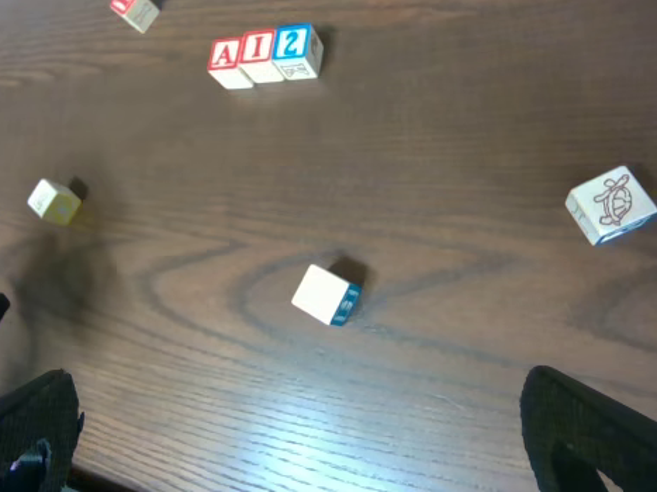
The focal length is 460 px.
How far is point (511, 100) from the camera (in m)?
0.304
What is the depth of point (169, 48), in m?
0.449
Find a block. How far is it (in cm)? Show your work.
Location: (611, 205)
Edge pixels: (593, 180), (628, 231)
Span in pixels = sqrt((628 - 593)**2 + (231 - 180)**2) = 62 px
True span ~ 3.2 cm
Depth = focal length * true span / span in pixels = 460 * 3.2 / 62 = 23.7 cm
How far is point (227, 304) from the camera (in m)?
0.359
